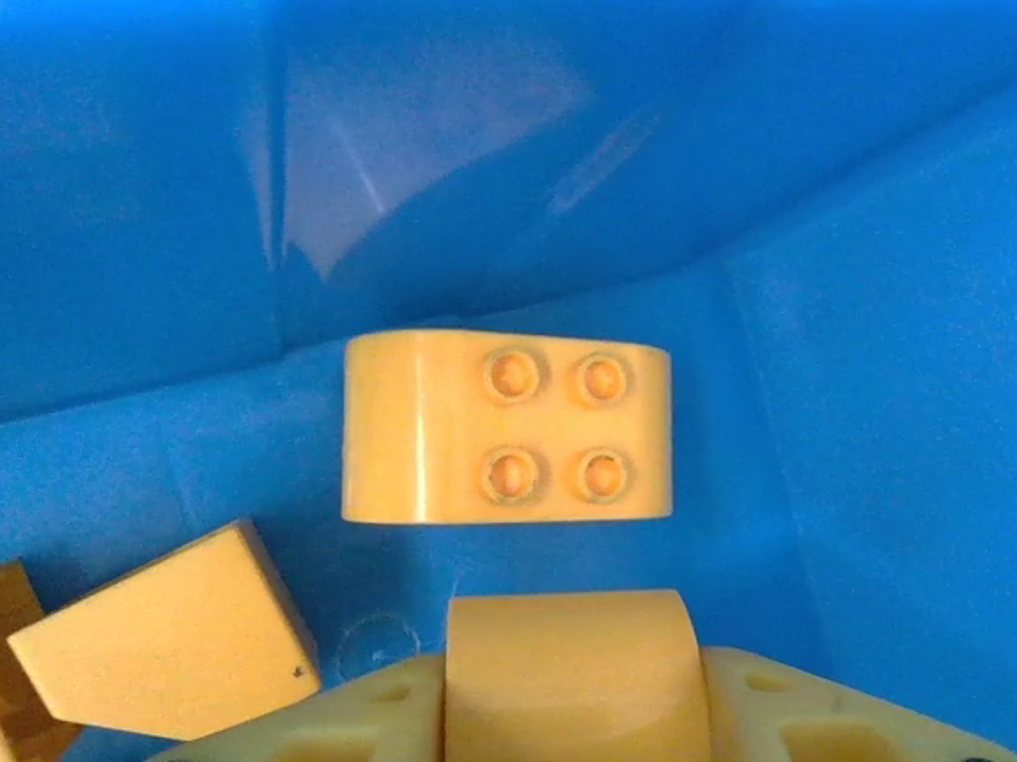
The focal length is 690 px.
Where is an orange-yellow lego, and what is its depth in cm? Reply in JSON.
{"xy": [567, 683], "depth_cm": 8.3}
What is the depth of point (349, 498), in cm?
11.9
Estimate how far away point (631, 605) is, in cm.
9.3
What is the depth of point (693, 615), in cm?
16.9
